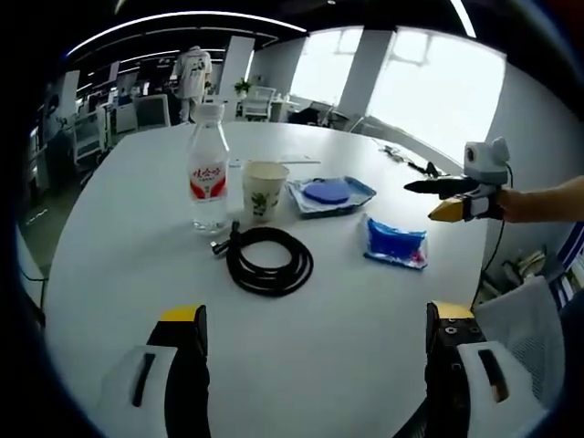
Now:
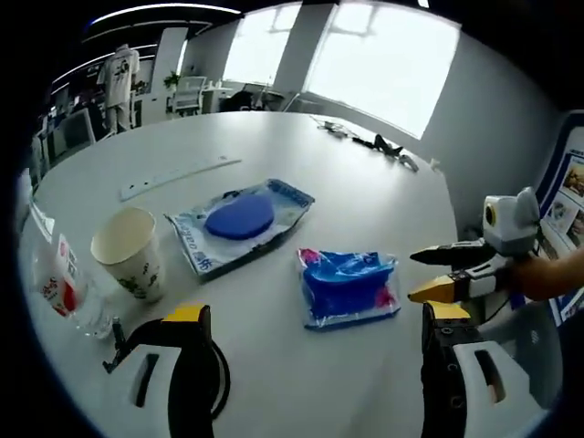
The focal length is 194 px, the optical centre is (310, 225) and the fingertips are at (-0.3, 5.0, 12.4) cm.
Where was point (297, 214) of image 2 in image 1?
[364, 199]
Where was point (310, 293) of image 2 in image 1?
[370, 237]
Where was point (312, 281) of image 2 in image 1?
[372, 229]
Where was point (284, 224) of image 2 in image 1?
[355, 201]
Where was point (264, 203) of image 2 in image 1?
[342, 187]
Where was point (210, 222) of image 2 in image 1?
[307, 190]
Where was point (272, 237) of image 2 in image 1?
[348, 206]
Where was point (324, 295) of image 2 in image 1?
[378, 241]
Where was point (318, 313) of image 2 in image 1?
[374, 249]
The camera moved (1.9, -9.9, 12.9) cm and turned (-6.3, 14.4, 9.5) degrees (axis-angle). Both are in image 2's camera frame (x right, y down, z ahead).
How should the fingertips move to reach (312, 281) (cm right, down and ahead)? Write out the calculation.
In image 1: (372, 229)
Lens distortion: small
Corrected for the turn = (372, 229) rotated by (6.3, -14.4, -9.5) degrees = (320, 202)
Shift in y = 202 - 281 = -79 px
Pixels from centre = 202 - 225 = -23 px
Depth = (focal length * move down - pixels from centre * move ahead) / shift = (194 * (-9.9) - (-23) * 12.9) / (-79) = (-1920.6 - (-296.7)) / (-79) = -1623.9 / (-79) = 20.6 cm
Right of the camera: about 0.2 cm
Down from the camera: about 6.1 cm
From the fingertips = (right, down, depth) - fingertips = (0.2, 6.1, 20.6) - (-0.3, 5.0, 12.4) = (0.5, 1.1, 8.2) cm
If I closed now, would that point be between the fingertips? no
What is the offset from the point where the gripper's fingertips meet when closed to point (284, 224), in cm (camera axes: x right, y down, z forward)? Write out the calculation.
In image 1: (355, 201)
Lens distortion: small
Corrected for the turn = (355, 201) rotated by (6.3, -14.4, -9.5) degrees = (300, 177)
Shift in y = 177 - 224 = -47 px
Pixels from centre = 177 - 225 = -48 px
Depth = (focal length * move down - pixels from centre * move ahead) / shift = (194 * (-9.9) - (-48) * 12.9) / (-47) = (-1920.6 - (-619.2)) / (-47) = -1301.4 / (-47) = 27.7 cm
Right of the camera = (x - centre x) * depth / focal length = (284 - 310) * 27.7 / 194 = -3.7 cm
Down from the camera = (y - centre y) * depth / focal length = (224 - 225) * 27.7 / 194 = -0.1 cm
From the fingertips = (right, down, depth) - fingertips = (-3.7, -0.1, 27.7) - (-0.3, 5.0, 12.4) = (-3.4, -5.1, 15.3) cm
If I closed now, would that point be between the fingertips? no
